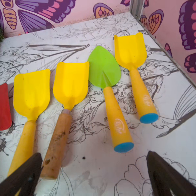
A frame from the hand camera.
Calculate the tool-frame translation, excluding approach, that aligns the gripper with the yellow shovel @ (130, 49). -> Jog 3.1 in right and 2.5 in up.
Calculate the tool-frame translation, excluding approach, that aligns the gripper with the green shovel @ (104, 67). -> Jog 0.7 in right and 1.3 in up.
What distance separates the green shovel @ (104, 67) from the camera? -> About 9.4 in.
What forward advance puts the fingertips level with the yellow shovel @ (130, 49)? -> 8.2 in or so.
